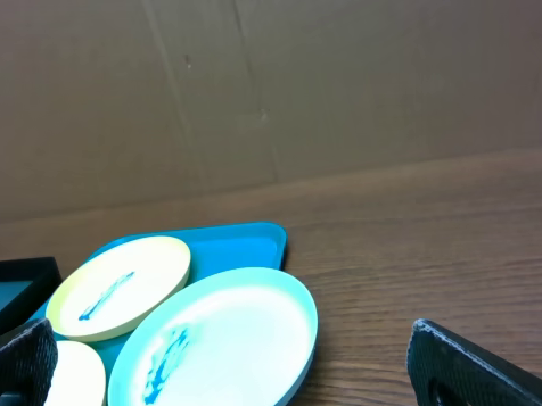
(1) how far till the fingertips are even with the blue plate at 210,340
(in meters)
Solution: Counting only the direction the gripper points, the blue plate at 210,340 is ahead of the jaw tips by 0.186 m.
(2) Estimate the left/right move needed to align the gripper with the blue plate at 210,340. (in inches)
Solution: In the left-right direction, the blue plate at 210,340 is displaced from the claw by 0.8 in to the left.
